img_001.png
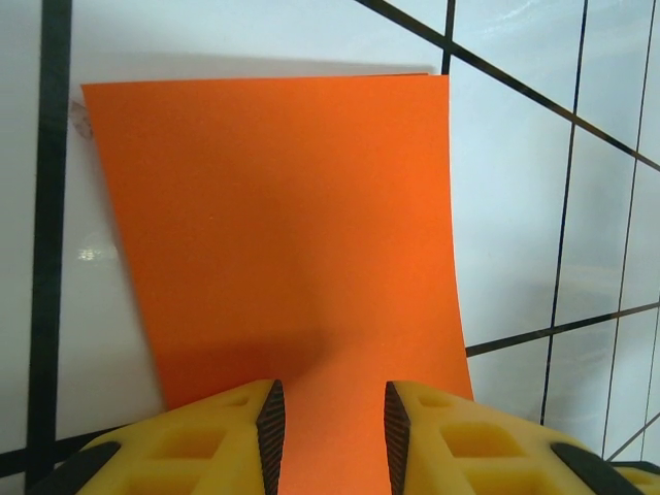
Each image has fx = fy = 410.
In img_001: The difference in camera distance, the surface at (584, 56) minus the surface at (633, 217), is -7.0 cm.
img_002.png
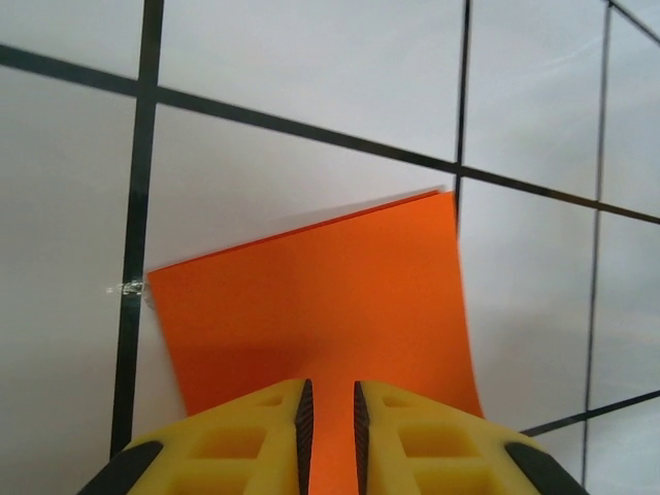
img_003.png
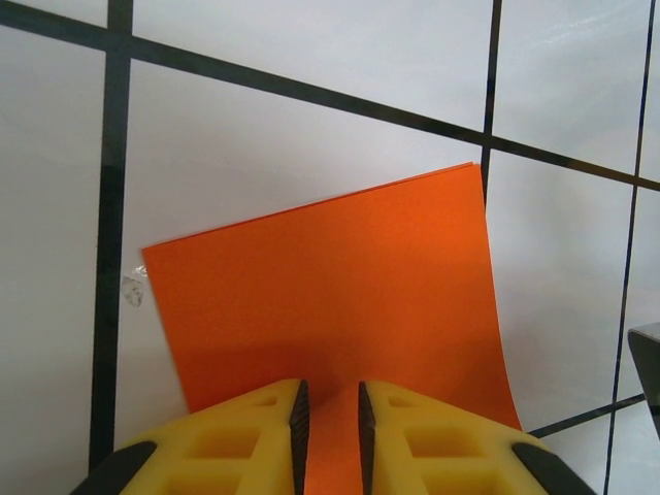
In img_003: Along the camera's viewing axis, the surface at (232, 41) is 8.1 cm out.
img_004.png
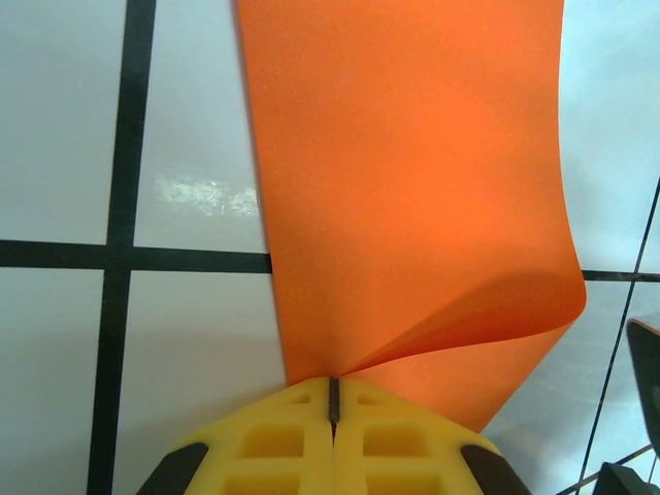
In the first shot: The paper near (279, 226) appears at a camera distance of 9.3 cm.
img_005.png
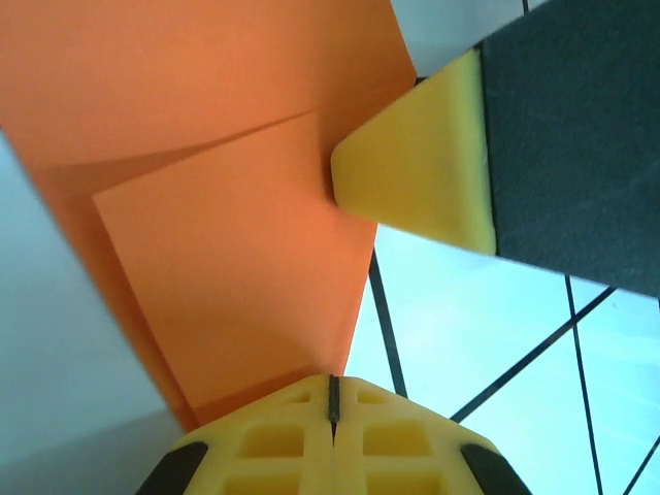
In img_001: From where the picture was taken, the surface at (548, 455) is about 6.1 cm away.
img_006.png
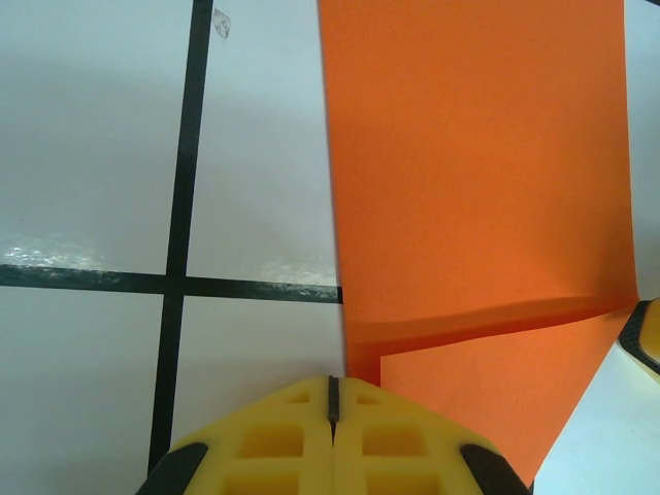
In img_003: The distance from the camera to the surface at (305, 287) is 9.4 cm.
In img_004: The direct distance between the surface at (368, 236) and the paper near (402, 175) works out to 1.6 cm.
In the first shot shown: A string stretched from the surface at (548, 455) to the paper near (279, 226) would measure 6.5 cm.
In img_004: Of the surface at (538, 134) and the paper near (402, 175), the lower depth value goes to the paper near (402, 175).
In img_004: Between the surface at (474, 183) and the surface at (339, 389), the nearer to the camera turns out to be the surface at (339, 389).
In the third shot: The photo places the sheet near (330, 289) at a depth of 9.8 cm.
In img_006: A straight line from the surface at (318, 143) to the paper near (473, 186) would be 4.4 cm long.
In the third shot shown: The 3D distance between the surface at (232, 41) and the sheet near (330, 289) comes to 5.7 cm.
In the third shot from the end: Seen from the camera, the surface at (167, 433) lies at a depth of 7.6 cm.
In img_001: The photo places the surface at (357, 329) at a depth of 11.1 cm.
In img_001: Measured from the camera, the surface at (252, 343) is 9.1 cm away.
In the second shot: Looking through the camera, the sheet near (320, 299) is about 11.2 cm away.
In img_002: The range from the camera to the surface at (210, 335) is 9.6 cm.
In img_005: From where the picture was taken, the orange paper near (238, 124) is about 8.5 cm away.
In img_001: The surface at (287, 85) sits 9.1 cm from the camera.
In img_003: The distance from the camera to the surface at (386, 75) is 10.2 cm.
